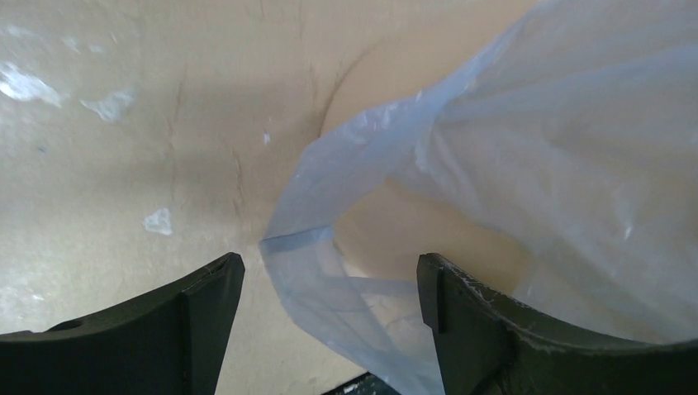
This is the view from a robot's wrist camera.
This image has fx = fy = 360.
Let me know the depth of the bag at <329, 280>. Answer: Looks like 25.5 centimetres.
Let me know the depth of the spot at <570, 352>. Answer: Looks like 5.5 centimetres.
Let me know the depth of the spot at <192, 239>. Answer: Looks like 22.8 centimetres.
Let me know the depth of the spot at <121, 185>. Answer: Looks like 20.1 centimetres.
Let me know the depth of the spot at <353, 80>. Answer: Looks like 26.4 centimetres.
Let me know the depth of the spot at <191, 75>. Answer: Looks like 21.1 centimetres.
